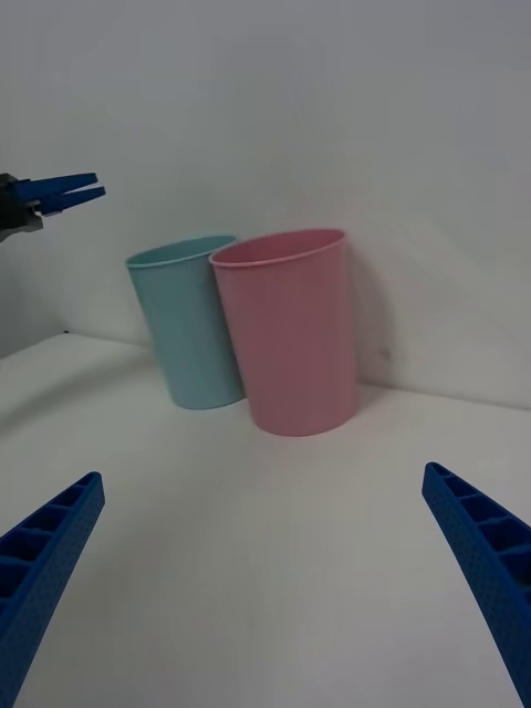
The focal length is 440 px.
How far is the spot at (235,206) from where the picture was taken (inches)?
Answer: 25.0 in
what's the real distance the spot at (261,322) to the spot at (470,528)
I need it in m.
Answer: 0.382 m
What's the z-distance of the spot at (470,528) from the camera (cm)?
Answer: 11.6 cm
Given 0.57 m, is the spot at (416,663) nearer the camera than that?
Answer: Yes
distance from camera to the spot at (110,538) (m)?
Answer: 0.442 m
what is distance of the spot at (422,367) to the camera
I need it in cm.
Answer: 57.4 cm
